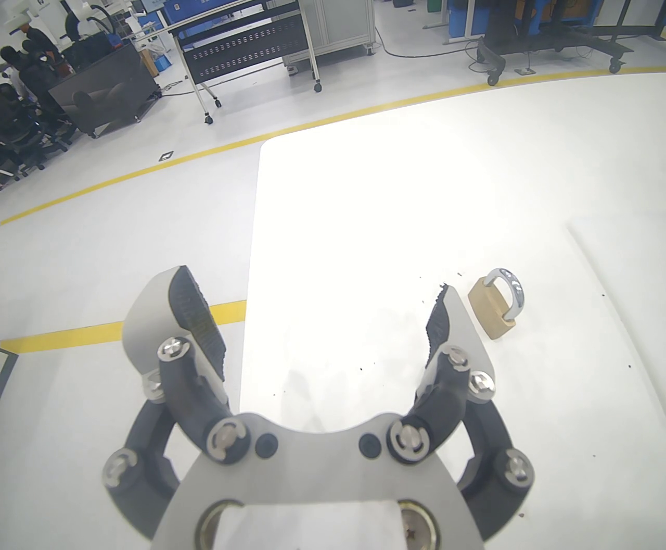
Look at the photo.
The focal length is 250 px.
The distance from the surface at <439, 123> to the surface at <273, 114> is 213.4 cm.
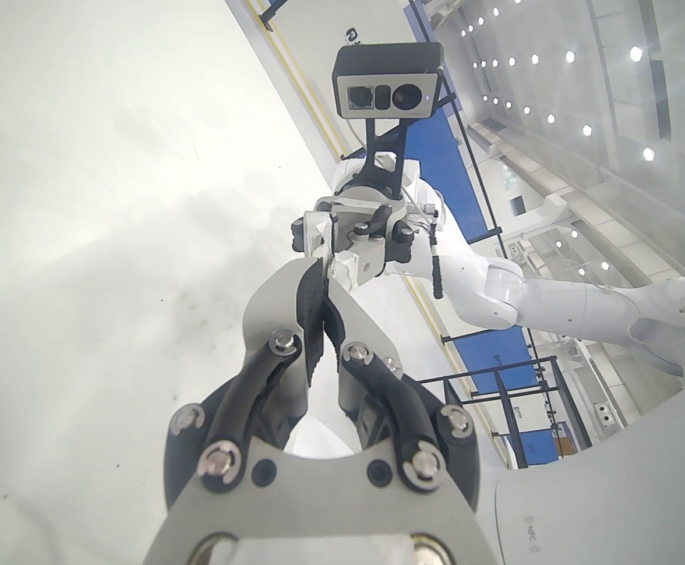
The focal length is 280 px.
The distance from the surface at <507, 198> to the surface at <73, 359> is 759.1 cm.
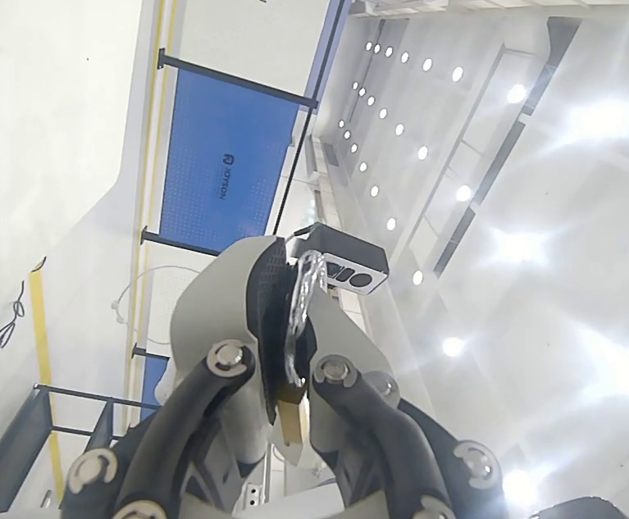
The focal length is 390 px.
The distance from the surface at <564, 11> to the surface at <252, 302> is 714.3 cm.
